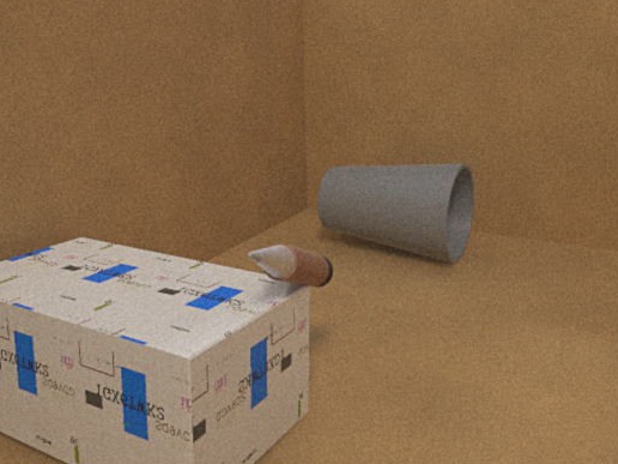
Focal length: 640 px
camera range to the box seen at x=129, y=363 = 243 mm
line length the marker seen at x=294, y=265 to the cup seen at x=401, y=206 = 228 mm
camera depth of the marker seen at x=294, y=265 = 273 mm
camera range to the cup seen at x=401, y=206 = 486 mm
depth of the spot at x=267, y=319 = 273 mm
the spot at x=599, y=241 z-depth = 535 mm
